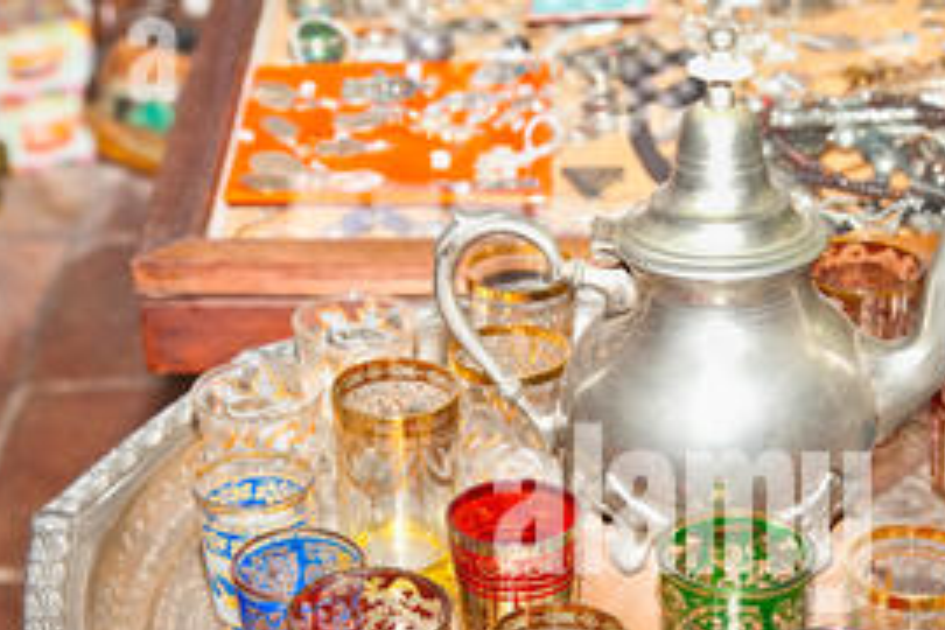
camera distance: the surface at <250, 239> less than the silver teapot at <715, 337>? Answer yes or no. No
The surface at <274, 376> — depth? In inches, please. 45.0 inches
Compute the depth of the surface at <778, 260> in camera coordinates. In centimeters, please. 93.6 centimeters
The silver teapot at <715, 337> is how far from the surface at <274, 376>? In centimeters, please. 26.5 centimeters
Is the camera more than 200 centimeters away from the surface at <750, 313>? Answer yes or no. No
